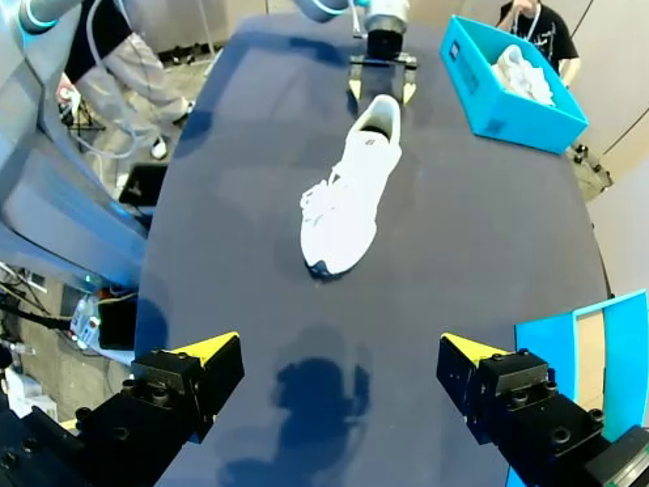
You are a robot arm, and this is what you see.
The point at column 429, row 89 is at a depth of 56cm.
The camera sees the point at column 486, row 296 at a depth of 40cm.
The point at column 321, row 329 has a depth from the camera of 38cm.
